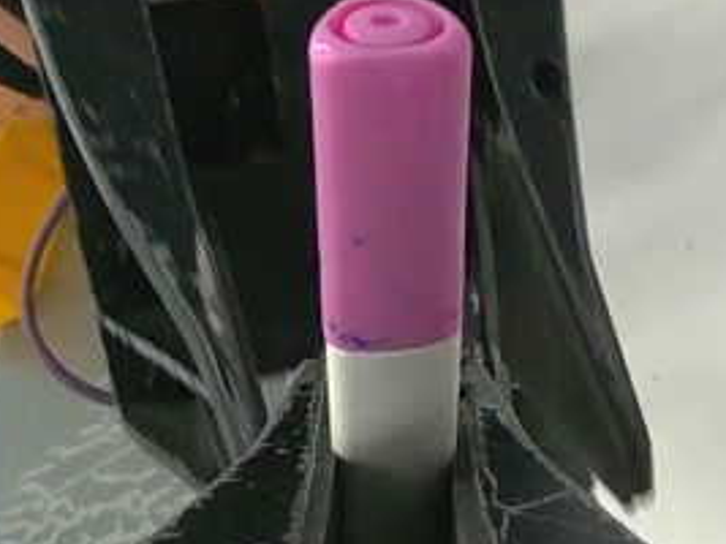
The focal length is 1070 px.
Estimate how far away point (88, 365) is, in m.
0.724
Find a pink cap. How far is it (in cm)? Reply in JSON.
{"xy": [392, 58], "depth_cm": 7.9}
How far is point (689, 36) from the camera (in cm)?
50.0
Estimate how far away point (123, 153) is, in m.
0.186
